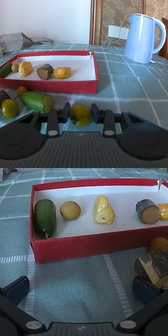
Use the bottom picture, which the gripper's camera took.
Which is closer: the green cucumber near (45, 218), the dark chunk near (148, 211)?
the green cucumber
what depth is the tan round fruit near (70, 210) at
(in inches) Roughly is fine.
9in
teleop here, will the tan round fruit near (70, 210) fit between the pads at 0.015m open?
no
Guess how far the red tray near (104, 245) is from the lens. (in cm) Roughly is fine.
18cm
